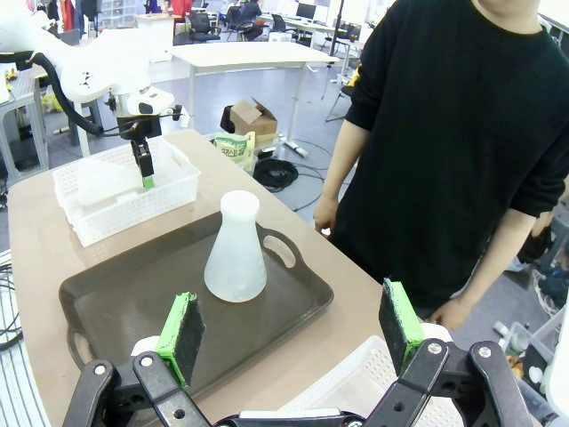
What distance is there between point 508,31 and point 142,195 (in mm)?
680

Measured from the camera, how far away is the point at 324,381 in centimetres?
35.6

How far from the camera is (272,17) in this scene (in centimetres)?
592.5

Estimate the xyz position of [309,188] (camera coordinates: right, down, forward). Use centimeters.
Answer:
(18.4, -25.0, 241.1)

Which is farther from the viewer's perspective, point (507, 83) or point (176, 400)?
point (507, 83)

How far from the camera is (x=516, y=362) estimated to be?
1.31m

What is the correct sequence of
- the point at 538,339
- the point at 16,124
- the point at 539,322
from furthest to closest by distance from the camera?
the point at 16,124
the point at 539,322
the point at 538,339

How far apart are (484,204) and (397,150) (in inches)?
7.06

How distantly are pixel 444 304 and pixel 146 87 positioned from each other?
0.79m

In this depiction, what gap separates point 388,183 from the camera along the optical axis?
1.897 ft

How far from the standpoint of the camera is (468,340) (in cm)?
155.3

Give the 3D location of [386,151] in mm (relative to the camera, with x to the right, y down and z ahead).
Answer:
(185, -128, 561)

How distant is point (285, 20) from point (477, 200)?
6957 millimetres

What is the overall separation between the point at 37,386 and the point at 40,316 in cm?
12.8

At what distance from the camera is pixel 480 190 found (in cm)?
46.1

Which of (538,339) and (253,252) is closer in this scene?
(253,252)

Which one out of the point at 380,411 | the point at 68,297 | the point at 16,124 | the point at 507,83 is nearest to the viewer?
the point at 380,411

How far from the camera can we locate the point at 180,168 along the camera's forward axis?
2.274 feet

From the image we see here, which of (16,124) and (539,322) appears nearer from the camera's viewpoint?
(539,322)

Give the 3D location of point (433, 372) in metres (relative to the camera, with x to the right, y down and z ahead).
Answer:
(0.042, 0.043, 0.077)

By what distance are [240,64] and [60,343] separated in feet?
5.75

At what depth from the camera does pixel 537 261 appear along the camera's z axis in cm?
186.7

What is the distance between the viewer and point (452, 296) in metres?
0.69
